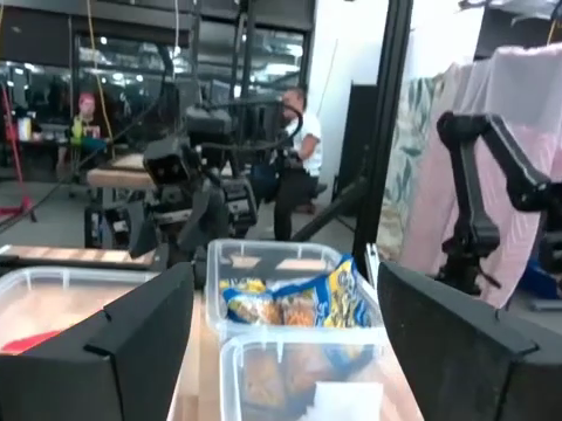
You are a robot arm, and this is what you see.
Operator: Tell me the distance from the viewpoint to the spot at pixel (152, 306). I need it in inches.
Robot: 2.9 inches.
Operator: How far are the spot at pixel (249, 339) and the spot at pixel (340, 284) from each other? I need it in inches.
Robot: 6.0 inches.
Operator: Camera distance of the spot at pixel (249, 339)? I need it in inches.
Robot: 12.8 inches.
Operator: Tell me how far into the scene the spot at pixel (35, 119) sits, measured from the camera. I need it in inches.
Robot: 150.1 inches.
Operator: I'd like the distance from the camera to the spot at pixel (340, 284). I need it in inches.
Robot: 17.4 inches.
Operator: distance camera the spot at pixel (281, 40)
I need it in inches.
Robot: 159.3 inches.
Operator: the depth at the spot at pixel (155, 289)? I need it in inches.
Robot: 3.3 inches.
